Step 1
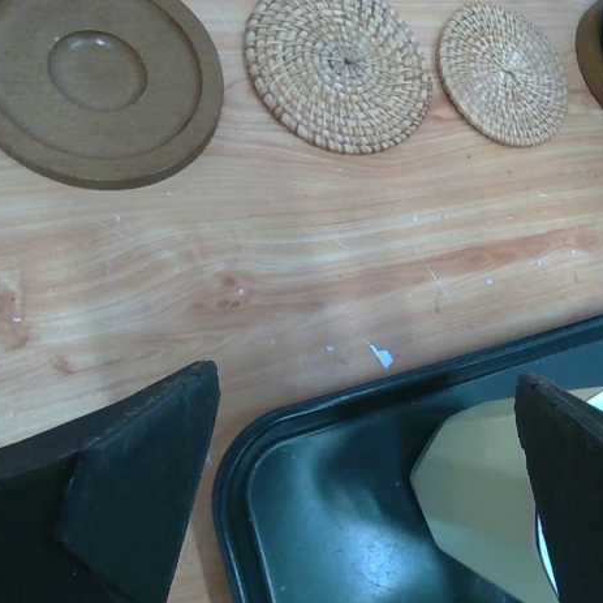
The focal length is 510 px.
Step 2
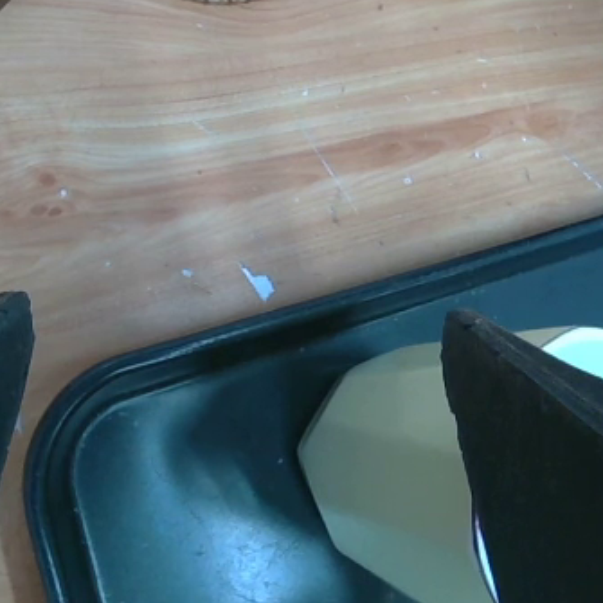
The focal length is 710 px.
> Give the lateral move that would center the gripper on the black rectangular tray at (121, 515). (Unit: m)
0.037 metres left.
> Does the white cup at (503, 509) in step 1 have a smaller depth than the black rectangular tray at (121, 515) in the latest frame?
Yes.
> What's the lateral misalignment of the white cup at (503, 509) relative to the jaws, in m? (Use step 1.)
0.045 metres right.
